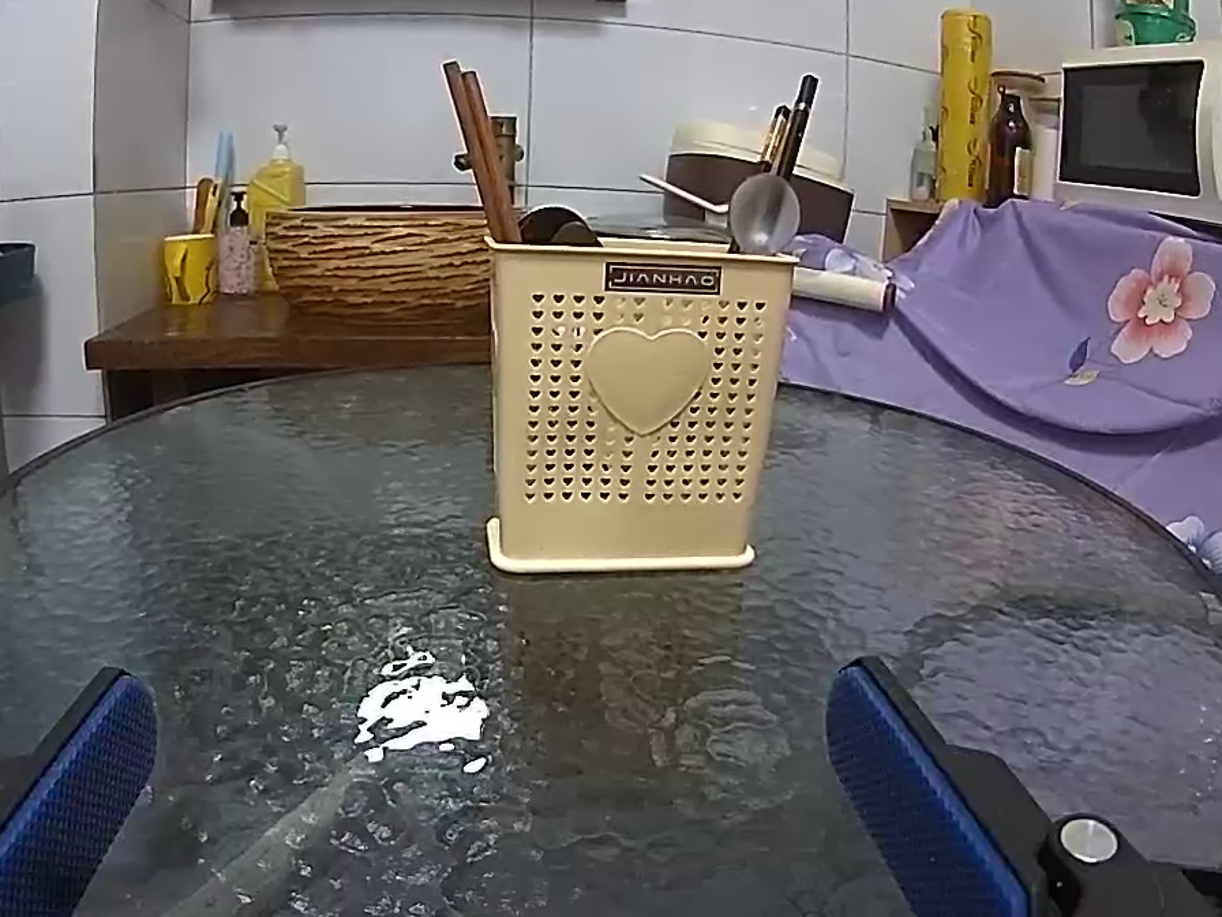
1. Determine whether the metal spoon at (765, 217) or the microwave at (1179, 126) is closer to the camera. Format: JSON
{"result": "metal spoon"}
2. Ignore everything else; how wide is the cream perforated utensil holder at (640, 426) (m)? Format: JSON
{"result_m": 0.132}
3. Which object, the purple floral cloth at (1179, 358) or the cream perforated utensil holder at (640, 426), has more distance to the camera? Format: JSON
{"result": "purple floral cloth"}
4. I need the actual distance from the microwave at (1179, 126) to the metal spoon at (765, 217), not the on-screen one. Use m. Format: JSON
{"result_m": 0.904}
